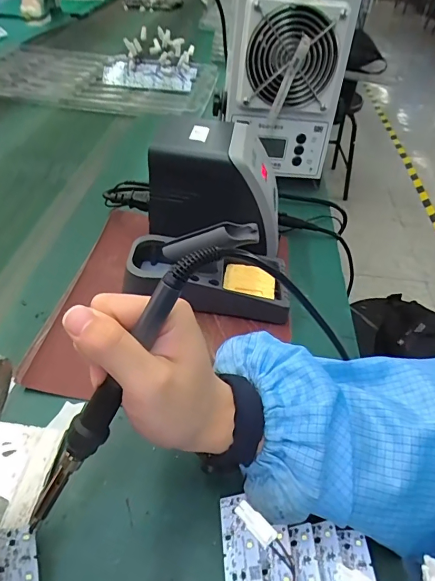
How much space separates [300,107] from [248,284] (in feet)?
0.932

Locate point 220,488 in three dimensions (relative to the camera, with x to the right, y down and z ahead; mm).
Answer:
(2, 139, 292)

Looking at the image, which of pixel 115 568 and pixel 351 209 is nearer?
pixel 115 568

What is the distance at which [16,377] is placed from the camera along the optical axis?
35.2 cm

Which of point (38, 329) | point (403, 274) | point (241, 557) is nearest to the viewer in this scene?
point (241, 557)

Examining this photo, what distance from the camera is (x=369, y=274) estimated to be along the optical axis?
172.0 centimetres

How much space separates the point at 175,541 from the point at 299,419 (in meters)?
0.118

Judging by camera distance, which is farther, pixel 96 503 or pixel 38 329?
pixel 38 329

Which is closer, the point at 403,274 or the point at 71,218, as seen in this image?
the point at 71,218

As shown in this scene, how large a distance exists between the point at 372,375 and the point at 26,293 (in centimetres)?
34.0

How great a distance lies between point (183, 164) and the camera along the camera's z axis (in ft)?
1.424

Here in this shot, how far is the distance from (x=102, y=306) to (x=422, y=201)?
237.7 centimetres

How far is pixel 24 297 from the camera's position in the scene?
1.391 feet

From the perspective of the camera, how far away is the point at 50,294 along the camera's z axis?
42.4 cm

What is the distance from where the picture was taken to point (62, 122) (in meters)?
0.783

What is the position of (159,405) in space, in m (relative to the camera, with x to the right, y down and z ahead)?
(-0.030, 0.059, 0.216)

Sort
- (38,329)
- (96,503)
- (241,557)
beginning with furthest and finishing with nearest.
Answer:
1. (38,329)
2. (96,503)
3. (241,557)

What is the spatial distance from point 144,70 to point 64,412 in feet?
2.985

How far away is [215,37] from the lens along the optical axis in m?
1.181

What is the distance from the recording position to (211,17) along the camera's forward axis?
1200 millimetres

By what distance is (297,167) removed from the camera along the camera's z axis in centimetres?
62.4

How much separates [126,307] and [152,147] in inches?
10.34

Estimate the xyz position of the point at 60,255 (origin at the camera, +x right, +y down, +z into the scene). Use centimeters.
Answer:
(-17.9, -3.9, 47.5)
